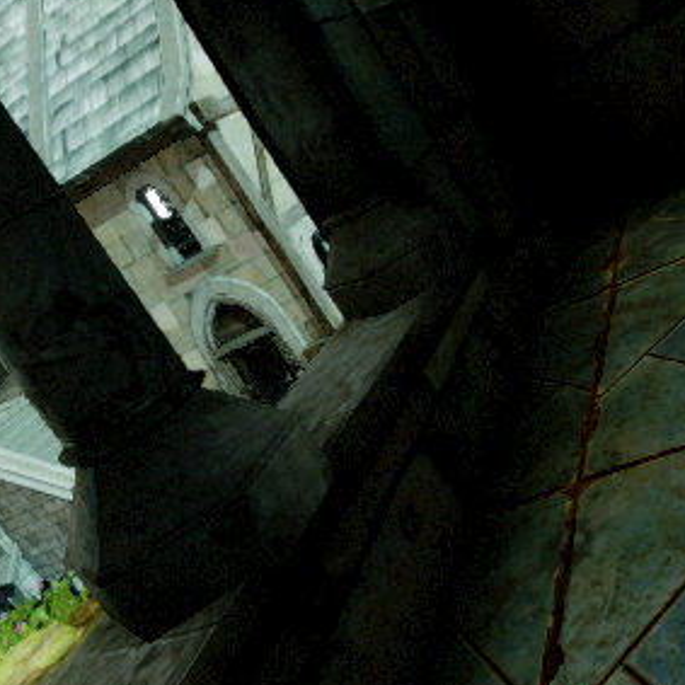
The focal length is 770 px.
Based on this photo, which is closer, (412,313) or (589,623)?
(589,623)

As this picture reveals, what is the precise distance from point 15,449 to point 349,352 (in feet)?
65.6

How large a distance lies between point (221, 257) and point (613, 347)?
53.6 ft

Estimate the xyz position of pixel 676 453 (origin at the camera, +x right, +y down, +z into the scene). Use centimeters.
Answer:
(63, 21, 144)

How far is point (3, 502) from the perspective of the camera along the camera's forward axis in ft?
65.5

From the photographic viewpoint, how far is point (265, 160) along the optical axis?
1755 cm

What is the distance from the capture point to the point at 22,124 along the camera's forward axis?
64.5 ft

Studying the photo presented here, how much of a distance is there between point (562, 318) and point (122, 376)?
144 cm

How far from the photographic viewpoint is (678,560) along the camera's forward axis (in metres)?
1.23

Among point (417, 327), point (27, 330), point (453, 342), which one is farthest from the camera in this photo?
point (453, 342)

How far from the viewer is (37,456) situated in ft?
66.5

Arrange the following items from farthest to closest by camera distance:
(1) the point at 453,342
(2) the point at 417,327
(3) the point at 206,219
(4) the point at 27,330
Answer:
(3) the point at 206,219, (1) the point at 453,342, (2) the point at 417,327, (4) the point at 27,330

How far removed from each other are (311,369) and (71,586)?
18.7 metres

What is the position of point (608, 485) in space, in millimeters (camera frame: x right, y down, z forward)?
(517, 266, 1498)

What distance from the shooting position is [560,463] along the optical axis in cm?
166

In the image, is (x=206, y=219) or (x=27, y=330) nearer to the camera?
(x=27, y=330)

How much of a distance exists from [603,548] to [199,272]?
57.0 feet

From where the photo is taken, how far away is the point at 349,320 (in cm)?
212

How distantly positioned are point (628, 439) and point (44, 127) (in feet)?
64.0

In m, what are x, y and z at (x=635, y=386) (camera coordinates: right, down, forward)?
(0.67, 0.10, 1.72)

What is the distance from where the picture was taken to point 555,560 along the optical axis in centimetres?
143

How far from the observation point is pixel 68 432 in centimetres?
123

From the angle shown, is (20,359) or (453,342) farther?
(453,342)
